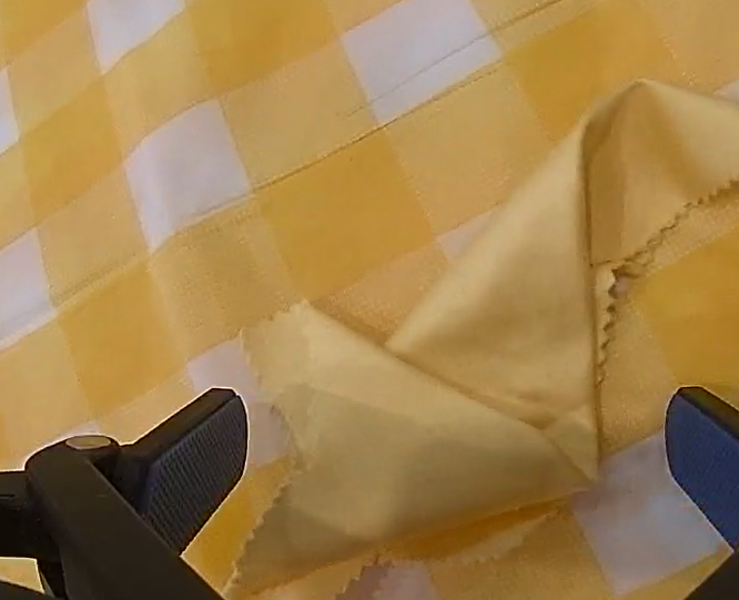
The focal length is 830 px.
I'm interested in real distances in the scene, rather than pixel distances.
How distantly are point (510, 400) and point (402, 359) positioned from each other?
0.021 m

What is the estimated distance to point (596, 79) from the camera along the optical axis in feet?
0.513

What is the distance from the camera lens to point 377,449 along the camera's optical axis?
145mm

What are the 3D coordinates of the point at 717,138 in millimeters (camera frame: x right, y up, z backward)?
(65, 30, -145)

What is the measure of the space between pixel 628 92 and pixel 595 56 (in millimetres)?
14

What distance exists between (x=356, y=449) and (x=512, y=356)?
1.30 inches

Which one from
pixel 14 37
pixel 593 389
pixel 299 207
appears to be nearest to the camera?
pixel 593 389

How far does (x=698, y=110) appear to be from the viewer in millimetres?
145

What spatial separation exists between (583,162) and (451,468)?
6.1 cm

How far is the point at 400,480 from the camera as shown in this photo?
14.4 cm

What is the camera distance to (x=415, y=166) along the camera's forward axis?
166 mm

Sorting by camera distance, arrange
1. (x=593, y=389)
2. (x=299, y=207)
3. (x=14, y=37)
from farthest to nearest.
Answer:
(x=14, y=37) > (x=299, y=207) > (x=593, y=389)

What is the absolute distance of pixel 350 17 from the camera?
0.177 metres

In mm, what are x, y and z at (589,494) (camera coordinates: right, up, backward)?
(40, -37, -149)

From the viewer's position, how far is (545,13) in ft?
0.531

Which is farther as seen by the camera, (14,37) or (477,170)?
(14,37)

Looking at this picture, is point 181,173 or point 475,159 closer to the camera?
point 475,159

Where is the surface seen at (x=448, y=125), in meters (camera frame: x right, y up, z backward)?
(0.016, 0.035, -0.165)

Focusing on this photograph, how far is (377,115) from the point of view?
0.170 m

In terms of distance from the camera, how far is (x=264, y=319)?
172 mm

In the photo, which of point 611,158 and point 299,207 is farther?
point 299,207

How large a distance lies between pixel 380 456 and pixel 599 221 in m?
0.060

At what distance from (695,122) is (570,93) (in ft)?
0.085
